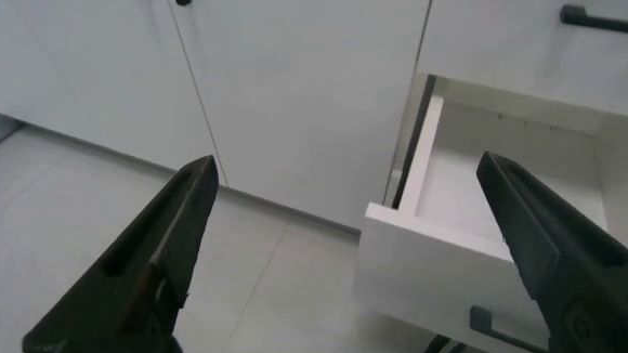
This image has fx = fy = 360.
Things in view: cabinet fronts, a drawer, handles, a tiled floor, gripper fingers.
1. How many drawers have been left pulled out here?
There is one drawer pulled out.
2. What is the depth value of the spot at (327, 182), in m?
0.714 m
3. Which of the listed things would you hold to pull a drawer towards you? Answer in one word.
Handles
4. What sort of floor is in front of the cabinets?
It is a pale floor that looks like it is made of large tiles.
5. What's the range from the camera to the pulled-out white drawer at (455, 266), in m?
0.333 m
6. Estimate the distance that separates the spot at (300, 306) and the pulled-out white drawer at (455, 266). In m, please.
0.514 m
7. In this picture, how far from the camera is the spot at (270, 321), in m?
0.759 m
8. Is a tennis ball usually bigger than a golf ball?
Yes, a tennis ball is bigger than a golf ball.
